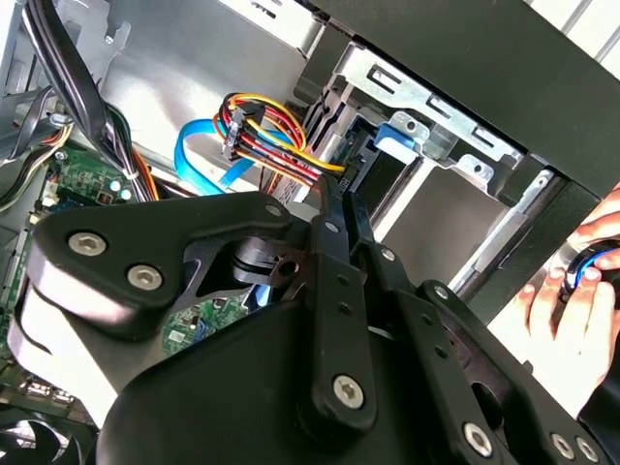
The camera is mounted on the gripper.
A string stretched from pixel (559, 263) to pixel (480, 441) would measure 38.1 centimetres.
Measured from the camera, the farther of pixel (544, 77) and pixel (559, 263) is pixel (559, 263).
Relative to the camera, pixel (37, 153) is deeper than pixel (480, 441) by 20.7 centimetres.
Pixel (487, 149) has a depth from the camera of 14.7 centimetres.
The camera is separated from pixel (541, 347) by 38.6 centimetres.
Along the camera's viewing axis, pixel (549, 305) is 37.0 centimetres out.
